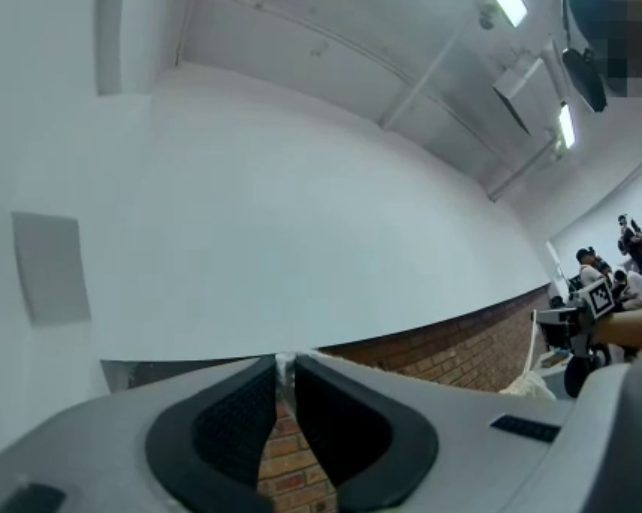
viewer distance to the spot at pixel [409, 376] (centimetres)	90.2
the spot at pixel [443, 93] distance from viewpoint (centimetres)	179.5
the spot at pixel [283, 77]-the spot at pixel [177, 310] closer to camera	spot at pixel [177, 310]
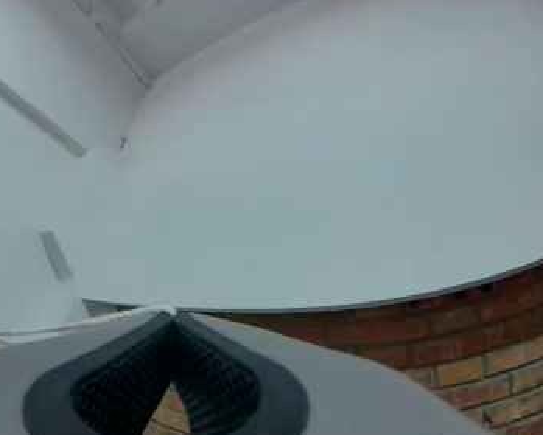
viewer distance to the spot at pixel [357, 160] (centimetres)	60.4
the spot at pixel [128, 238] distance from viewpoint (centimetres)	75.9
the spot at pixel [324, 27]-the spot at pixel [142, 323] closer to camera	spot at pixel [142, 323]
